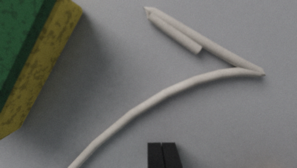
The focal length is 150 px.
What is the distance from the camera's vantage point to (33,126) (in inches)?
3.99

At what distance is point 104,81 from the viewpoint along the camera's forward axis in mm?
95

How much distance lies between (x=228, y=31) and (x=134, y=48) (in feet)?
0.186

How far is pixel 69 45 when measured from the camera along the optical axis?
0.090 metres

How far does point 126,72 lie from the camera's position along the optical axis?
0.309 ft

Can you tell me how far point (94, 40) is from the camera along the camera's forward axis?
0.090 metres

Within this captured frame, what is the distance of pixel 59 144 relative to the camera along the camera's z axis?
0.343 ft

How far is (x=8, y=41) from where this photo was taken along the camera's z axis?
59mm

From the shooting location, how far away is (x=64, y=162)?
0.353 feet

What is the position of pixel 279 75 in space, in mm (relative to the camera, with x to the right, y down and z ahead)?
(83, -5, 96)

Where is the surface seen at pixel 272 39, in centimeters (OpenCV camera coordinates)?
(7.5, -2.7, 9.1)

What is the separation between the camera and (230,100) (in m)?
0.099

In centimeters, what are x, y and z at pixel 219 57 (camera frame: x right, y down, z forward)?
(4.2, -1.6, 8.9)
